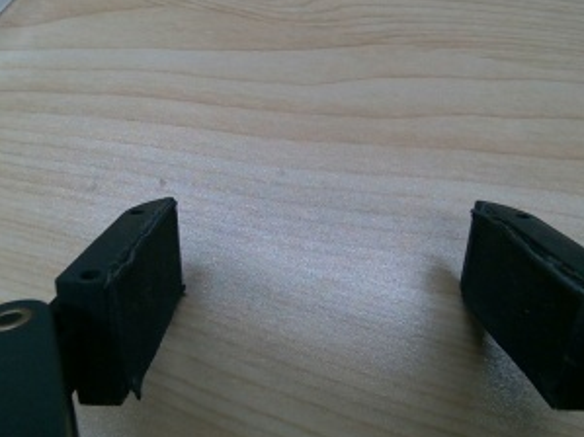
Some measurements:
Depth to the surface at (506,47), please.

145 mm

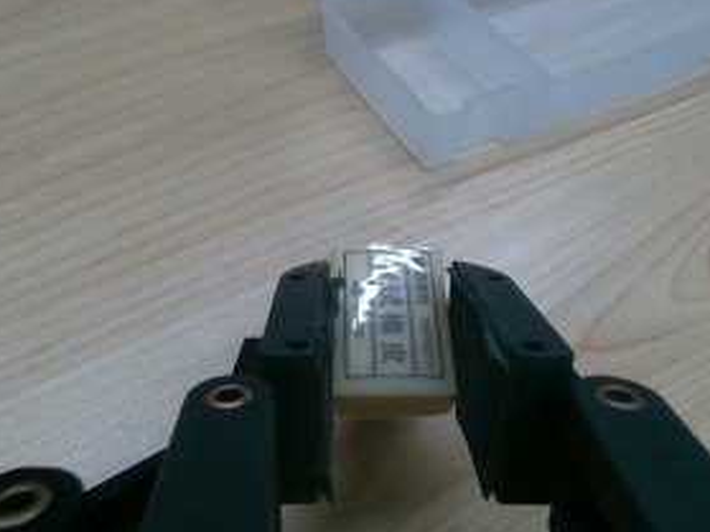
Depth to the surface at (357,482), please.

114 mm

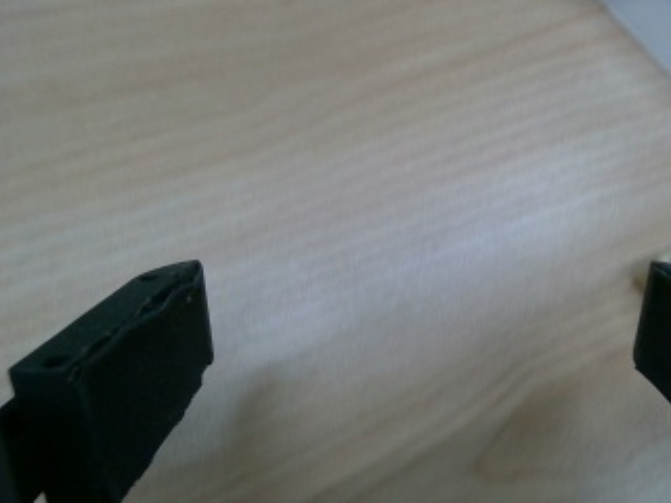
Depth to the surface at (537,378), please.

108 mm

